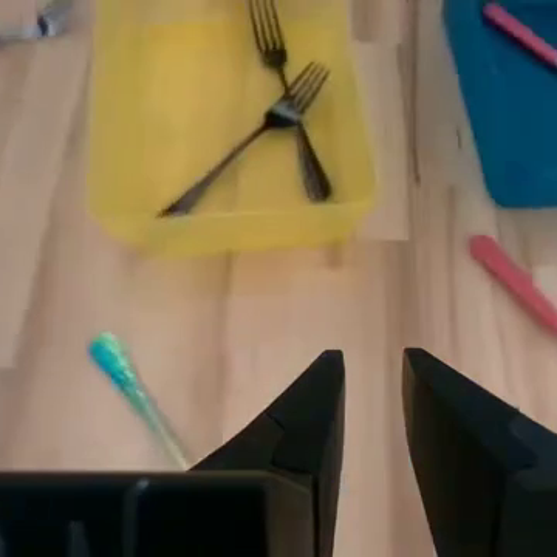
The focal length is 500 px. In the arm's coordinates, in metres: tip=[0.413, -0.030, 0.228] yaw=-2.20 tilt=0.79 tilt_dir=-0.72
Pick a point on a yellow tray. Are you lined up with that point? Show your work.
Yellow tray: at (187, 90)
Where the gripper would land, going straight down: (316, 462)
Error right in the image ≈ -0.113 m
Error up in the image ≈ 0.293 m
Image right, in the arm's axes = (cos(yaw), sin(yaw)) = (cos(-2.20), sin(-2.20)) = (-0.589, -0.808)
Image up, in the arm's axes = (-sin(yaw), cos(yaw)) = (0.808, -0.589)
Move = error right × image right + error up × image up = -0.113 × (-0.589, -0.808) + 0.293 × (0.808, -0.589) = (0.303, -0.081) m
Target = tip + move = (0.413, -0.030) + (0.303, -0.081) = (0.716, -0.111) m
Distance to move = √(0.303² + (-0.081)²) = 0.314 m
Lined up (within 0.02 m)? 0.314 ≥ 0.02, so no
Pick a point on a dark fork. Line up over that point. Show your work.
Dark fork: at (283, 115)
Where the gripper would land, going straight down: (316, 462)
Error right in the image ≈ -0.032 m
Error up in the image ≈ 0.268 m
Image right, in the arm's axes = (cos(yaw), sin(yaw)) = (cos(-2.20), sin(-2.20)) = (-0.589, -0.808)
Image up, in the arm's axes = (-sin(yaw), cos(yaw)) = (0.808, -0.589)
Move = error right × image right + error up × image up = -0.032 × (-0.589, -0.808) + 0.268 × (0.808, -0.589) = (0.235, -0.132) m
Target = tip + move = (0.413, -0.030) + (0.235, -0.132) = (0.648, -0.162) m
Distance to move = √(0.235² + (-0.132)²) = 0.270 m
Lined up already (within 0.02 m)? 0.270 ≥ 0.02, so no
